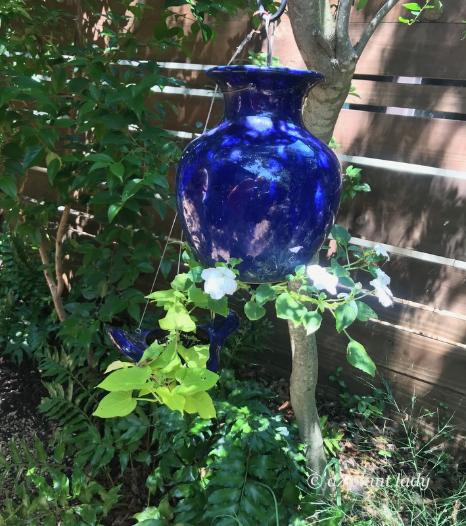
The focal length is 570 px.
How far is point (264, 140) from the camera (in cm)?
81.8
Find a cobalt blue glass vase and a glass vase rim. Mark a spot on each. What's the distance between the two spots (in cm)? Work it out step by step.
Cobalt blue glass vase: pixel (258, 176), depth ≈ 78.9 cm
Glass vase rim: pixel (266, 70), depth ≈ 80.3 cm
Offset in the image plane ≈ 15.2 cm
Depth offset = 80.3 − 78.9 = 1.4 cm
Distance = √(offset in the image plane² + depth offset²) = √(15.2² + 1.4²) = 15.3 cm
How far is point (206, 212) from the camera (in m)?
0.834
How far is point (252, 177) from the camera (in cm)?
79.1
